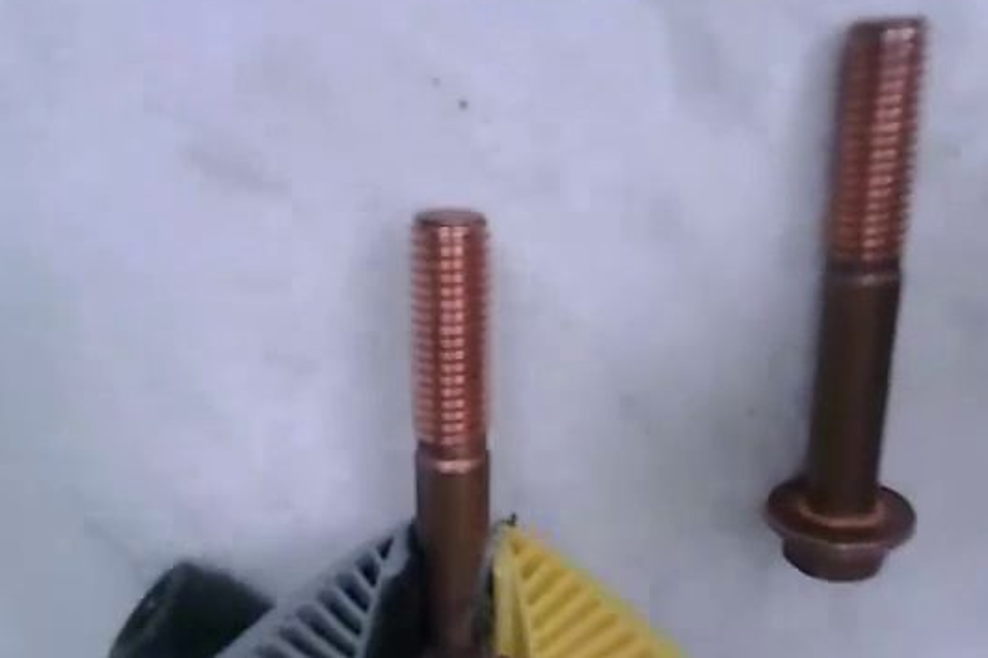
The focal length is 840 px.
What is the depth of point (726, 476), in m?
0.131
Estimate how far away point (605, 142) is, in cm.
10.4
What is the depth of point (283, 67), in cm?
9.7
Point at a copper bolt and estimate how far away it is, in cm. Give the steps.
Pixel: (838, 521)
Edges: (839, 579), (852, 27)
Span in the image = √((852 − 839)² + (579 − 27)²) = 552 px
Physical span ≈ 7.6 cm
Distance from the camera = focal length × physical span ÷ span in the image = 840 × 7.6 ÷ 552 = 11.6 cm
